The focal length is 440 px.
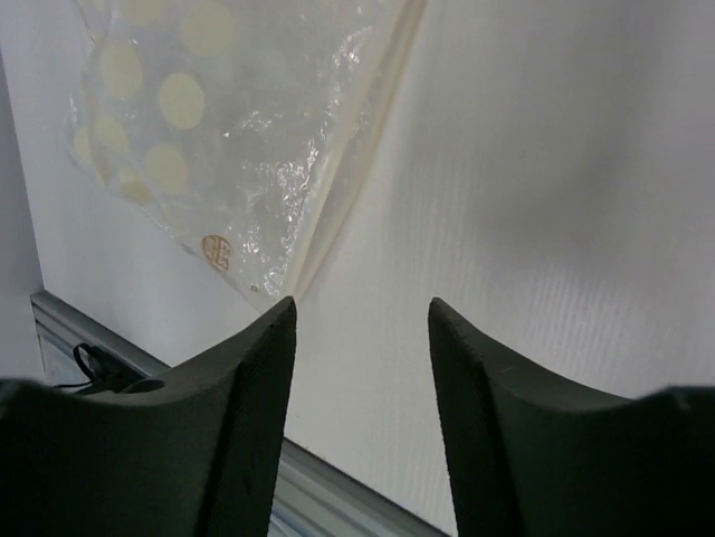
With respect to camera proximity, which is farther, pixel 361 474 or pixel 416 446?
pixel 361 474

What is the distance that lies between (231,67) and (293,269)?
153 mm

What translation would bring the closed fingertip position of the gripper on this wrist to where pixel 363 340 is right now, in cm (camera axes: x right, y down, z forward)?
(0.2, 3.0, 14.4)

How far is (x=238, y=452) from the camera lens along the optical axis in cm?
8.6

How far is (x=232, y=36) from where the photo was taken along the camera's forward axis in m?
0.31

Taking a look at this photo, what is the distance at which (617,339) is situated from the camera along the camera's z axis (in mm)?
200

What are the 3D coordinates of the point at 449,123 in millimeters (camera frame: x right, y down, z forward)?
(45, -77, 227)

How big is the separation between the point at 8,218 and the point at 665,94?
788 millimetres

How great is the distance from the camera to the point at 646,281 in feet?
0.62

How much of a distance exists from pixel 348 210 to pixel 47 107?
468mm

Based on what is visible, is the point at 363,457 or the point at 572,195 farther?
the point at 363,457

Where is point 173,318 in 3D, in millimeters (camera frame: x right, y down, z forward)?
(-191, 47, 441)

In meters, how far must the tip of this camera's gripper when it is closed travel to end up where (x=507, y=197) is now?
0.11

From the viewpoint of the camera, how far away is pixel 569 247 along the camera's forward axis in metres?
0.20

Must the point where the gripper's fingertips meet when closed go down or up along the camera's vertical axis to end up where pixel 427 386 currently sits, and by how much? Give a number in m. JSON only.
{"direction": "down", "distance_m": 0.054}

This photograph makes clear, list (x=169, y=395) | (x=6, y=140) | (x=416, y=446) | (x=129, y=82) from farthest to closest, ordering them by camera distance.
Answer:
(x=6, y=140), (x=129, y=82), (x=416, y=446), (x=169, y=395)

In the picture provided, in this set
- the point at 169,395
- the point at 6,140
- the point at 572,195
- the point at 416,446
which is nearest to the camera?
the point at 169,395

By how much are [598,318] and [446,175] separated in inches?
4.06

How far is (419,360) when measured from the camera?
0.884ft

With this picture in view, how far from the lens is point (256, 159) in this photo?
1.048 feet

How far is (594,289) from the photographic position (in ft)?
0.66

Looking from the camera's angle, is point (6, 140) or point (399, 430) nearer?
point (399, 430)

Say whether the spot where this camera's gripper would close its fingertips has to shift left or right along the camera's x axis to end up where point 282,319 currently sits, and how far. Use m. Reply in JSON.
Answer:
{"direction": "left", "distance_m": 0.023}

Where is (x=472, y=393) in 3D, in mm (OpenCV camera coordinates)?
(24, 26, 94)

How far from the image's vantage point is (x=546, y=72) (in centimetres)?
19.5

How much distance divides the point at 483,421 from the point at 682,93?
0.17 meters

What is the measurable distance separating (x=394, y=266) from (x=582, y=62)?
14.0 centimetres
